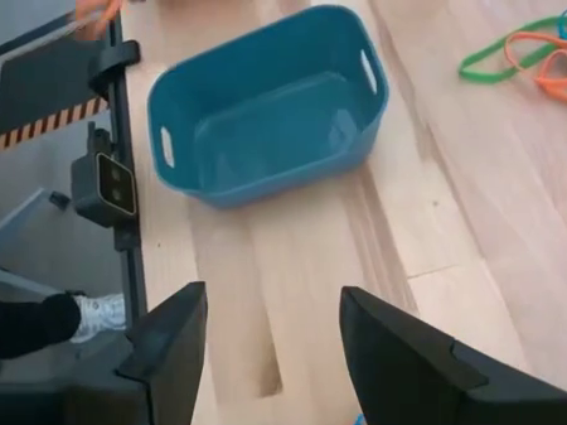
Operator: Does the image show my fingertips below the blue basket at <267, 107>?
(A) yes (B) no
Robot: A
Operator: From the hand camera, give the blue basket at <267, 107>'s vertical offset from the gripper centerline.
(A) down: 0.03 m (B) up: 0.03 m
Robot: B
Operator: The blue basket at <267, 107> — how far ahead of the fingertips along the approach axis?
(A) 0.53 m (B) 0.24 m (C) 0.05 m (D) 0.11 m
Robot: B
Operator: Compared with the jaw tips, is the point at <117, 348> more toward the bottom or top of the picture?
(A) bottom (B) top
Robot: A
